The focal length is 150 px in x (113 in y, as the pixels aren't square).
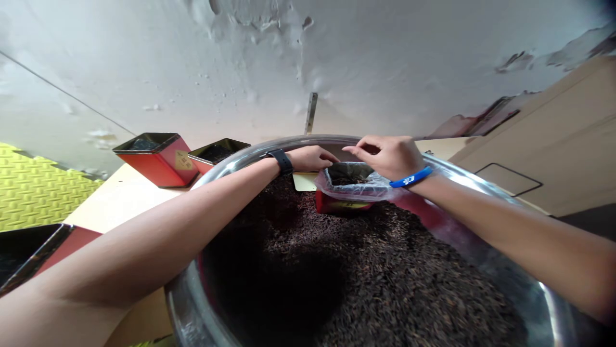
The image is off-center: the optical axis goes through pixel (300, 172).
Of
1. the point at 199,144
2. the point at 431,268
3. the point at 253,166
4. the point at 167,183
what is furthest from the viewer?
the point at 199,144

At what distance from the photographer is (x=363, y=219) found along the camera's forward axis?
0.389 metres

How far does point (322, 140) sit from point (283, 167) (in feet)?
0.945

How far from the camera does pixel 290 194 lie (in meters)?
0.432

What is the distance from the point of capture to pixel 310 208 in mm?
418

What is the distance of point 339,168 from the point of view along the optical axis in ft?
1.190

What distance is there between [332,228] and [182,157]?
0.503 meters

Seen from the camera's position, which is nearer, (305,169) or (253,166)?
(253,166)

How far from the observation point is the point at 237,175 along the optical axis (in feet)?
0.671

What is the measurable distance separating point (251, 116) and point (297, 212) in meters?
0.494

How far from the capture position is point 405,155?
0.677ft

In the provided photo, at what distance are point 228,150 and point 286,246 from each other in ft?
1.151

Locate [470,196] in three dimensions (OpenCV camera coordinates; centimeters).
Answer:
(21.7, 4.0, 19.2)

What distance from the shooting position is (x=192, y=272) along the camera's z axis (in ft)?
0.539

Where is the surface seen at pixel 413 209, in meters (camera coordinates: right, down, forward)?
(0.319, 0.137, 0.428)

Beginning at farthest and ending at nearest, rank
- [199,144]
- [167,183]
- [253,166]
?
[199,144]
[167,183]
[253,166]

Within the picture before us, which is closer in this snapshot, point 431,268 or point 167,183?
point 431,268

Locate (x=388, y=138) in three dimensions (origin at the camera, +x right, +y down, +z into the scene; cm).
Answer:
(12.3, -6.5, 21.2)

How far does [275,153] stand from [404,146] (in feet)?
0.598

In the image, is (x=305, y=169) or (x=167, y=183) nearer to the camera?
(x=305, y=169)

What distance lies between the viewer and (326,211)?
0.380 meters

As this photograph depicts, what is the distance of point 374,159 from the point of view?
232 millimetres

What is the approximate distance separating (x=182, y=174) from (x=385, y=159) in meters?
0.542
